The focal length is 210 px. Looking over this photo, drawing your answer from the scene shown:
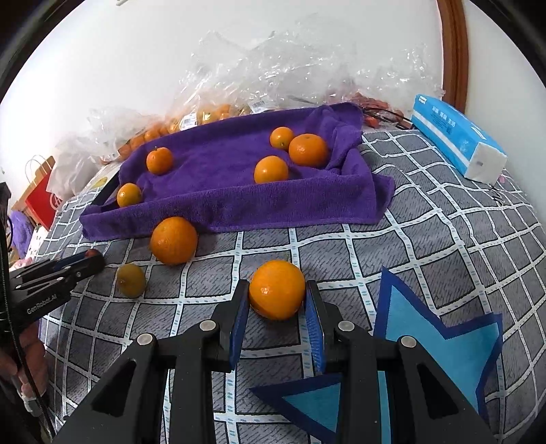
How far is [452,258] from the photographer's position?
11.1 cm

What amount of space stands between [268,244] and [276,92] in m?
0.298

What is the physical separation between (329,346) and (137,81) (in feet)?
2.159

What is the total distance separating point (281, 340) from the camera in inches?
4.20

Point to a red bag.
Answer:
(43,202)

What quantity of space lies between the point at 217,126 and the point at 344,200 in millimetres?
255

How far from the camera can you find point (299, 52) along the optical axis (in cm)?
24.8

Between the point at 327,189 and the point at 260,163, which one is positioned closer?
the point at 327,189

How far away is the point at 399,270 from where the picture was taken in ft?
0.405

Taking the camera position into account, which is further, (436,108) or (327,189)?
(436,108)

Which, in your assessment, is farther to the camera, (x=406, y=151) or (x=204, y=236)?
(x=406, y=151)

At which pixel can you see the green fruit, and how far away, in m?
[131,280], 0.136 m

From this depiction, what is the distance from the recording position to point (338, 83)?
0.276 meters

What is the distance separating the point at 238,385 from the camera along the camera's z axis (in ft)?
0.294

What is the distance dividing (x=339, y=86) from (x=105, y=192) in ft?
1.332

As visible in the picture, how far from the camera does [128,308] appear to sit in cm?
13.1

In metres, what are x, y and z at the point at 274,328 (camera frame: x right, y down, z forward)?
(-0.002, 0.055, 0.112)

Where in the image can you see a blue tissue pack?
(457,143)

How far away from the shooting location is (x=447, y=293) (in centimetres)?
10.2

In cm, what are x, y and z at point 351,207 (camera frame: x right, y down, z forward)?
(5.7, -1.9, 15.1)
